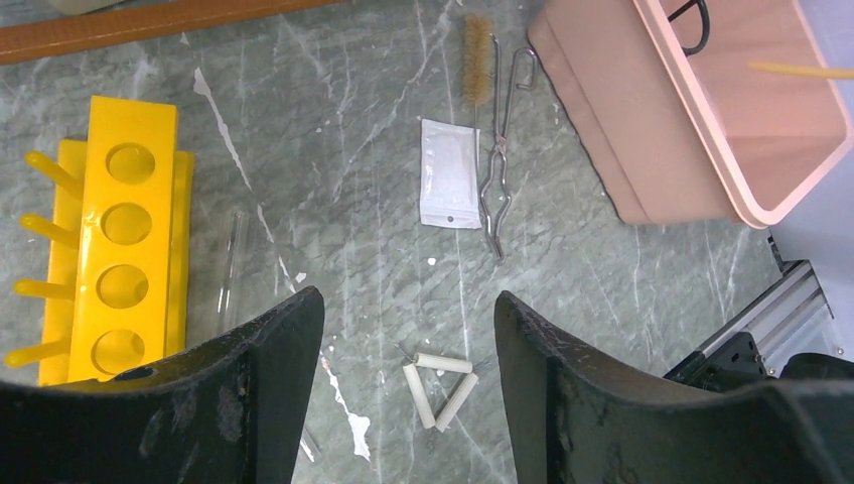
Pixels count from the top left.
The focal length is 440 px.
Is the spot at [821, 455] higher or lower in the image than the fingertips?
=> lower
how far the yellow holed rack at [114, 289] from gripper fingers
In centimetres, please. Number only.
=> 16.6
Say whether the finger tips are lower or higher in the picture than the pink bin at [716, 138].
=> lower
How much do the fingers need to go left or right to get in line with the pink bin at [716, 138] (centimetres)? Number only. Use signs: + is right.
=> 23.1
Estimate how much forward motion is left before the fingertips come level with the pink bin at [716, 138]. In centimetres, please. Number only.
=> 19.8
